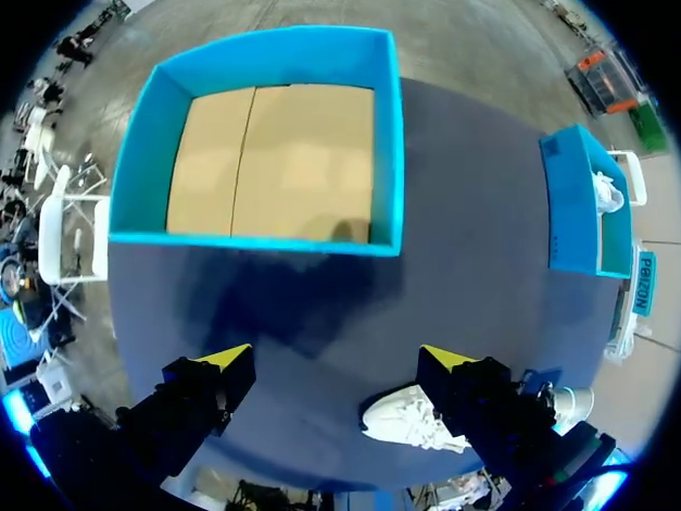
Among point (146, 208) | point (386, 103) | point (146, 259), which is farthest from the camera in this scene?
point (146, 259)

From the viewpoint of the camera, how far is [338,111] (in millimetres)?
319

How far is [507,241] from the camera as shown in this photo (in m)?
0.342

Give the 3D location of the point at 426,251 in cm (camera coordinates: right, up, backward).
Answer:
(13.3, 0.6, -33.8)

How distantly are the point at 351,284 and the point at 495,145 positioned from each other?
38.6cm

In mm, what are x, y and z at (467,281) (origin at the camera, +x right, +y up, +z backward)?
(214, -42, -343)

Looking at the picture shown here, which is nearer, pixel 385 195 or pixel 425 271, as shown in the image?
pixel 385 195

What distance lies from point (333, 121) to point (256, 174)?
0.147 metres

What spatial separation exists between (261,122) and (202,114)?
0.134 m

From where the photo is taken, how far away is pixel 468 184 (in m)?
0.336

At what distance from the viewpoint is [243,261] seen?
33.4 cm

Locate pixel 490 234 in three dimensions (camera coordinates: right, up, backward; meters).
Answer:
(0.263, 0.039, -0.340)

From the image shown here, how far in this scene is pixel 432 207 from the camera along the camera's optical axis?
0.335 meters

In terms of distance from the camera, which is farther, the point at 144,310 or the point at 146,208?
the point at 144,310

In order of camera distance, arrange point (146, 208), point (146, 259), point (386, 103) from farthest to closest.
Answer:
point (146, 259) → point (146, 208) → point (386, 103)

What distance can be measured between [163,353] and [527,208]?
0.802 metres

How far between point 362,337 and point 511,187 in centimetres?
39.2

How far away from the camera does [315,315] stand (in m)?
0.340

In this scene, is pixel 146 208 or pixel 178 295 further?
pixel 178 295

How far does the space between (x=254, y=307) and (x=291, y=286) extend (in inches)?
2.79

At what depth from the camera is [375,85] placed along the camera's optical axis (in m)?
0.300

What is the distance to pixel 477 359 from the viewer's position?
35.0 cm

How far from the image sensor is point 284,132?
1.051 feet
